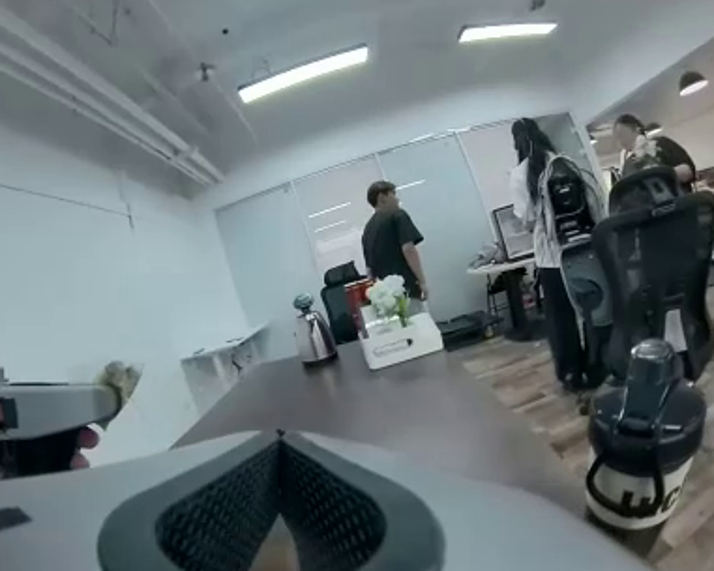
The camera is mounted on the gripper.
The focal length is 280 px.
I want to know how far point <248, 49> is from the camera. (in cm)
232.4
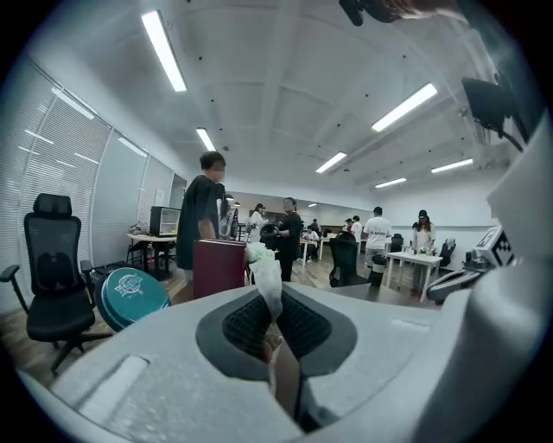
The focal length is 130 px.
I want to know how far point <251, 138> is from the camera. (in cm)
365.7
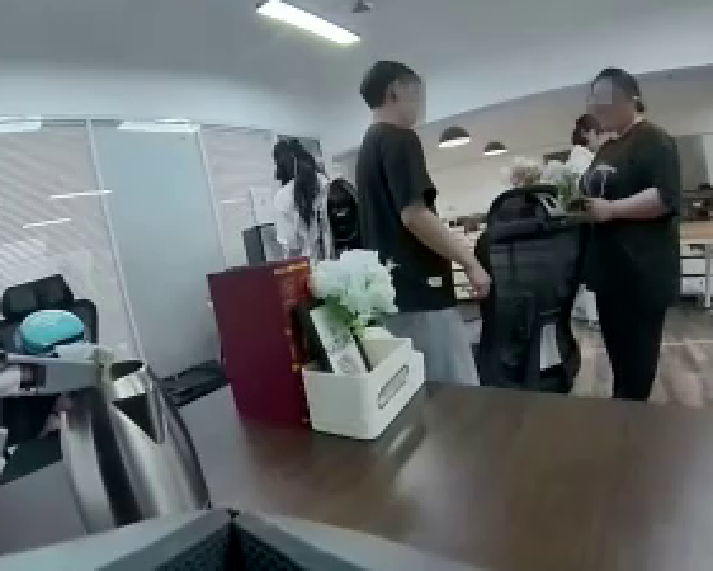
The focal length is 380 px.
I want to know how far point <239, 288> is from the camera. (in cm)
61.3
